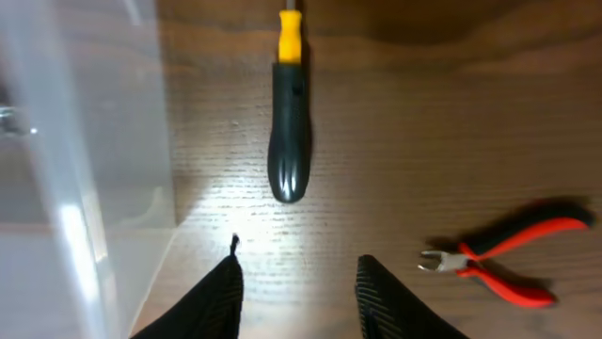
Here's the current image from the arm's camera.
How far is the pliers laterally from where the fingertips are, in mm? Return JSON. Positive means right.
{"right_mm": 158}
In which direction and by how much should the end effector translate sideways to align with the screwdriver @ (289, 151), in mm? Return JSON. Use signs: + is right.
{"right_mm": -5}
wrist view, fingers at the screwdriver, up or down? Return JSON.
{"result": "up"}
